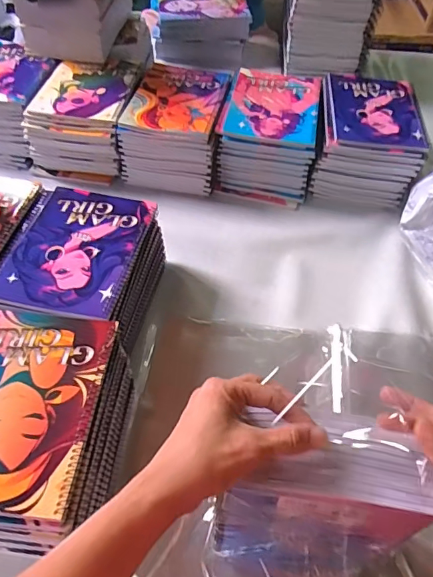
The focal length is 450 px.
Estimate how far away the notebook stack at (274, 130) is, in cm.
80.9
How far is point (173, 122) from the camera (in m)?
0.751
